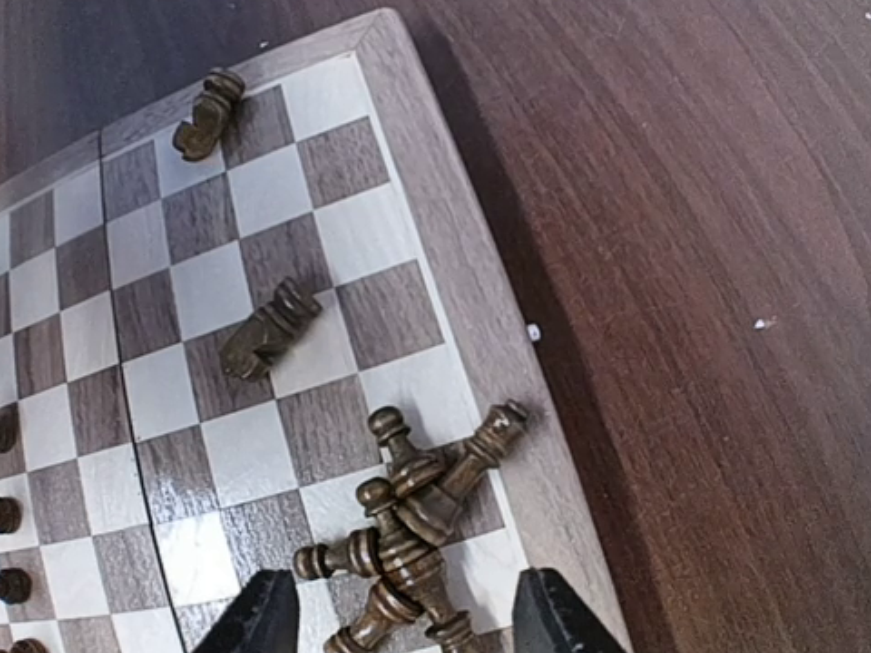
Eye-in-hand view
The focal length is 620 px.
Along the tool's pointing axis, how far past the tip is the board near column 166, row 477? Use m. A rough figure will do. Tell me briefly.
About 0.09 m, forward only.
Please report the distance between the fingertips and the small dark pawn near column 0, row 514. Use m. A rough figure will do. Tell me briefly.
Something like 0.20 m.
The board, left or right of the fingertips, and how much? Use m. A rough figure will do. Tell me briefly.
Around 0.08 m to the left.
